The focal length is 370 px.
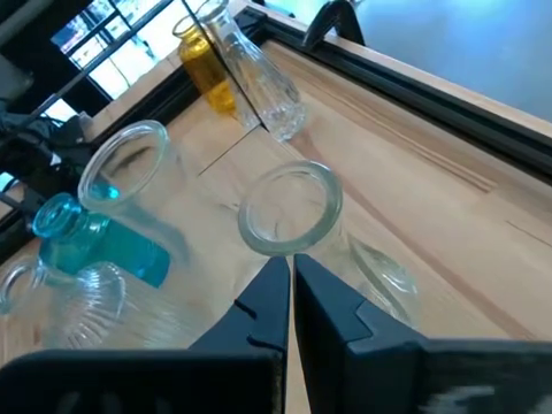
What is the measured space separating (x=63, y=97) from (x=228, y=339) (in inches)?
35.91

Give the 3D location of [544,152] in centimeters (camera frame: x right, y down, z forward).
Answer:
(18.5, -3.8, 26.7)

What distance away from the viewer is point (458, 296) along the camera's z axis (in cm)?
24.6

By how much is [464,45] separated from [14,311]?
70.31 inches

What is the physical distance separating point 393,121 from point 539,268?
170 mm

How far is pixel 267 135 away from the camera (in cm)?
34.8

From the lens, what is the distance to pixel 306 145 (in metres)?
0.379

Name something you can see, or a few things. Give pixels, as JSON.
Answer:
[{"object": "clear cone-shaped vase", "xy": [289, 211]}]

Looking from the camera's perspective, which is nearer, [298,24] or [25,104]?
[298,24]

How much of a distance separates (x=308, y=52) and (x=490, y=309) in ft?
1.111

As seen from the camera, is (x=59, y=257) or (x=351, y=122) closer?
(x=59, y=257)

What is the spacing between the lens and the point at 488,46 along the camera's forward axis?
1491mm

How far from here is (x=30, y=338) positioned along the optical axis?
39.8 centimetres

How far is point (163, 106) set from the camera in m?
0.523

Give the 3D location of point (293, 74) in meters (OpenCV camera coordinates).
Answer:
(0.021, -0.162, 0.455)

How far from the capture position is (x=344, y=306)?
73 millimetres

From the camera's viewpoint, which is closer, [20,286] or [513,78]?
[20,286]

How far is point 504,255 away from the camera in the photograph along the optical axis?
0.249 m
